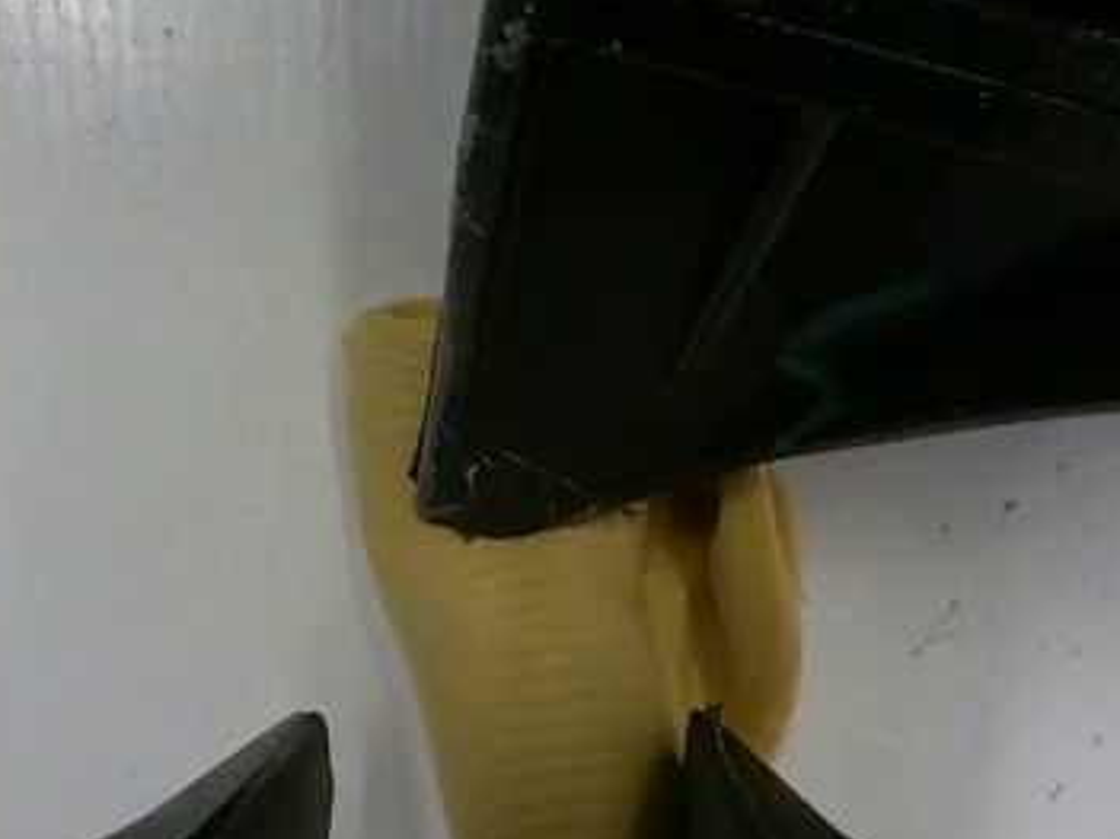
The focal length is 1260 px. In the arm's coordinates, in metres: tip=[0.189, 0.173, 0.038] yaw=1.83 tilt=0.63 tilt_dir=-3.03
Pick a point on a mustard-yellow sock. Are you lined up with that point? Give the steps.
Mustard-yellow sock: at (566, 649)
Where the gripper would land, going straight down: (500, 748)
Gap right in the picture ≈ 0.008 m
Gap up in the picture ≈ 0.011 m
Picture right, in the arm's axes = (cos(yaw), sin(yaw)) = (cos(1.83), sin(1.83)) = (-0.256, 0.967)
Picture up, in the arm's axes = (-sin(yaw), cos(yaw)) = (-0.967, -0.256)
Move = gap right × picture right + gap up × picture up = 0.008 × (-0.256, 0.967) + 0.011 × (-0.967, -0.256) = (-0.013, 0.005) m
Target = tip + move = (0.189, 0.173) + (-0.013, 0.005) = (0.176, 0.178) m
Length of the move = √((-0.013)² + 0.005²) = 0.014 m
Lined up (within 0.02 m)? 0.014 < 0.02, so yes
